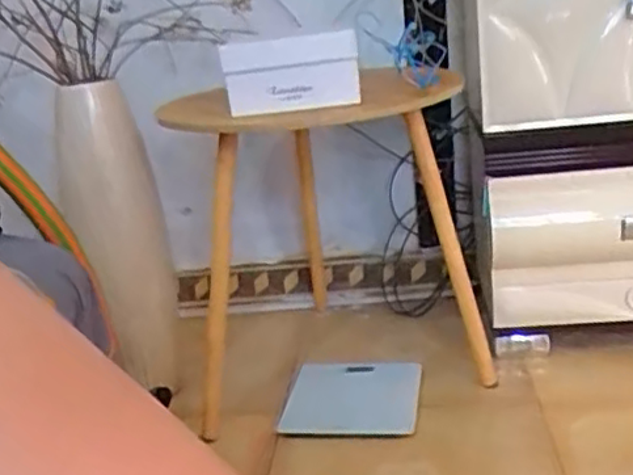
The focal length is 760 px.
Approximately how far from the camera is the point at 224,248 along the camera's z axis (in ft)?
4.498

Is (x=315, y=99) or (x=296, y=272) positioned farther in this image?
(x=296, y=272)

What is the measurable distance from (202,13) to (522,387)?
0.936 m

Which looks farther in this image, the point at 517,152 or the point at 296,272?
the point at 296,272

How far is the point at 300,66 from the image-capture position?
1.178 m

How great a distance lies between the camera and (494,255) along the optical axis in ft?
4.864

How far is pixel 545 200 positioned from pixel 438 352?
1.405ft

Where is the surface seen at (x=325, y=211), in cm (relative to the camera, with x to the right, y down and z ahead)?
(2.3, -6.4, 191.7)

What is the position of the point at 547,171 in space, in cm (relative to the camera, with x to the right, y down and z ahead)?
(42.1, -12.1, 138.1)

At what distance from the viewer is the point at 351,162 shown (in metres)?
1.789

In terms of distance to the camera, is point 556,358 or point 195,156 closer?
point 556,358

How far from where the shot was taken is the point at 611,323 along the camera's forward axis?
4.799ft

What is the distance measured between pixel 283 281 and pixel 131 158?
0.577 m

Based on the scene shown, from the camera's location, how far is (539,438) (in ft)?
4.617

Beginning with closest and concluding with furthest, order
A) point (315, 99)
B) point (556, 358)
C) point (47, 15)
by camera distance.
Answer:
point (315, 99) < point (47, 15) < point (556, 358)

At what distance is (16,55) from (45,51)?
5.1cm

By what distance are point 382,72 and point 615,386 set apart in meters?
0.702

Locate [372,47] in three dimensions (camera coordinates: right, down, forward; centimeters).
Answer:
(10.1, -33.9, 135.9)

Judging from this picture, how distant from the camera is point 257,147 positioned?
171.4 centimetres

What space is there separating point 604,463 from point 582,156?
0.541 metres

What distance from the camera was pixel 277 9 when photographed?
162.1 cm

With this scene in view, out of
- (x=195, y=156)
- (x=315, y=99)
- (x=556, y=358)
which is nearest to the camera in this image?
(x=315, y=99)

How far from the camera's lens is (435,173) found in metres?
1.406
